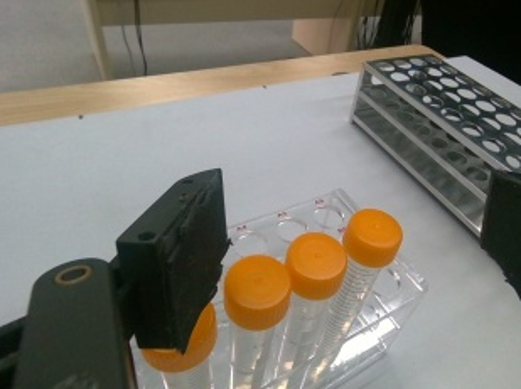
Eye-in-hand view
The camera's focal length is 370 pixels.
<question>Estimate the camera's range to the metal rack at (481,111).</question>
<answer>Roughly 12.7 in from the viewpoint.</answer>
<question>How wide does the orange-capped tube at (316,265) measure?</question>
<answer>0.8 in wide.</answer>
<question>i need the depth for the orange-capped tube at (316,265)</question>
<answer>Close to 4.7 in.</answer>
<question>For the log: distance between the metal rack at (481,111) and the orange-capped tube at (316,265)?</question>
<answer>It comes to 10.5 in.</answer>
